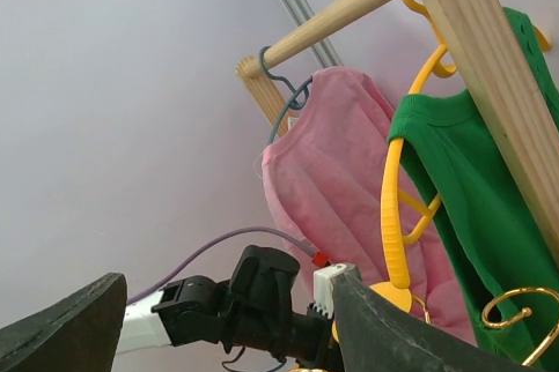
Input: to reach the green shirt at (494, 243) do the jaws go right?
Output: yes
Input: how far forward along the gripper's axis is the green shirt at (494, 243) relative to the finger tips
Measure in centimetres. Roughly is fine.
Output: about 15 centimetres
